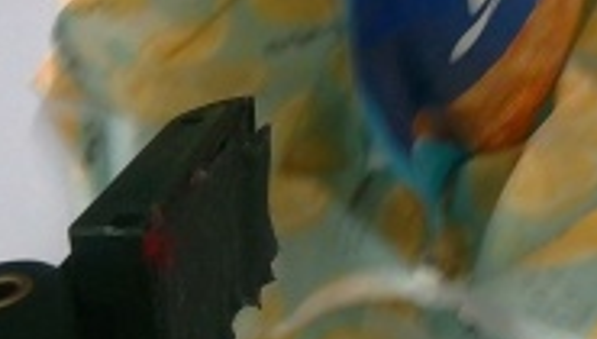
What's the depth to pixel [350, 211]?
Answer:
Looks like 241 mm.
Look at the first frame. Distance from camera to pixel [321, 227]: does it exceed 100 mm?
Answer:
yes
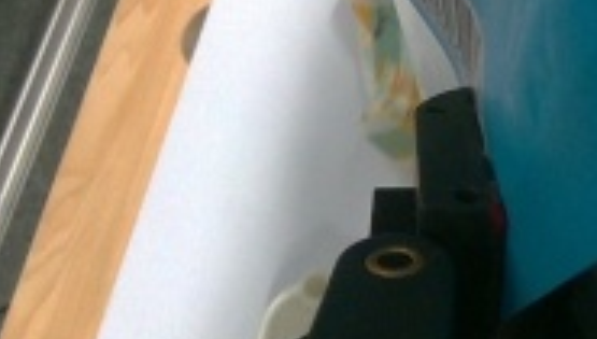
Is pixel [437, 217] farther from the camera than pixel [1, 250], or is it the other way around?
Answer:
I'd go with pixel [1, 250].
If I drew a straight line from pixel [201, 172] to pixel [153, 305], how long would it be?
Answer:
My estimate is 79 mm.
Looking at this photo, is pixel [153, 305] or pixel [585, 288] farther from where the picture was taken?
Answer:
I think pixel [153, 305].
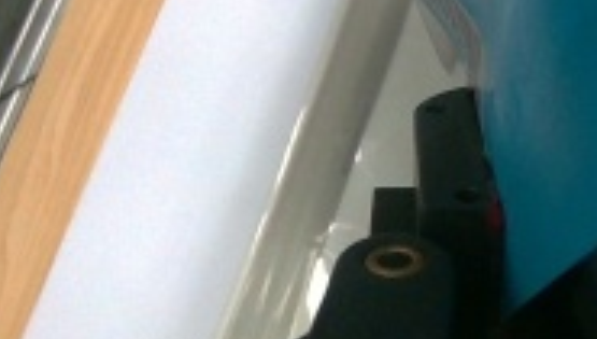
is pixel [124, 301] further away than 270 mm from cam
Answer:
yes
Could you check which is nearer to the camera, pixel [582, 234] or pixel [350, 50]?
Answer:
The closer one is pixel [582, 234].
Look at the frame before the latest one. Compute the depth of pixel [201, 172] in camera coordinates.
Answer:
Pixel [201, 172] sits about 430 mm away.
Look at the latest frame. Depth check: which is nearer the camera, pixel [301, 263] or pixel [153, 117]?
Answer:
Closer: pixel [301, 263]
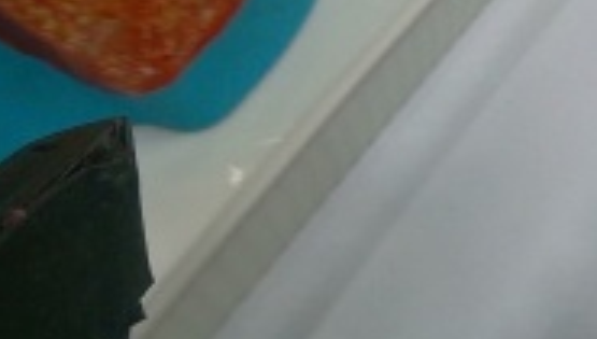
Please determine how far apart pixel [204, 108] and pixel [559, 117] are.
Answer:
Approximately 107 mm.
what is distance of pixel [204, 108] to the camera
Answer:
Depth: 217 mm.
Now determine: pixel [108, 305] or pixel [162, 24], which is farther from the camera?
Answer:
Pixel [162, 24], it's more distant.
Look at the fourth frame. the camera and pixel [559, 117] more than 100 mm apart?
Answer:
yes
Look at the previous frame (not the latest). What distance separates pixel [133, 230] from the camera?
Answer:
375 mm or so.
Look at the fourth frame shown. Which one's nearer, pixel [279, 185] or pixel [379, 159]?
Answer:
It looks like pixel [279, 185] is nearer.
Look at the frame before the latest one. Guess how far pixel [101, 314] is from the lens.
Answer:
376 mm, roughly.
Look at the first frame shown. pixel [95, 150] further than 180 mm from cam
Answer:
yes
